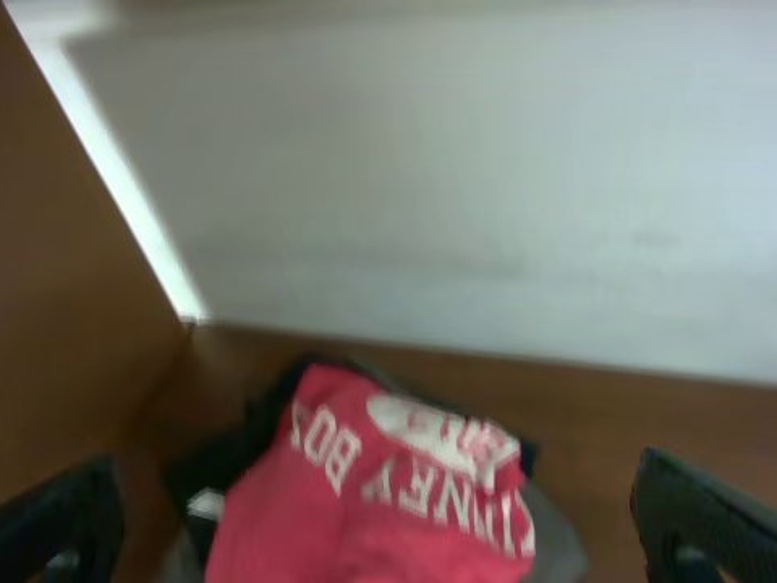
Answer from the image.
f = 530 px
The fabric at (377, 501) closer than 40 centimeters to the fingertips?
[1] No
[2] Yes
[2]
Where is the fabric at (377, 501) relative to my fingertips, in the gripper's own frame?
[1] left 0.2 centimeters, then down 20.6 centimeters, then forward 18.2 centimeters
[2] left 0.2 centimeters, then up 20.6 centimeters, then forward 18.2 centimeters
[1]
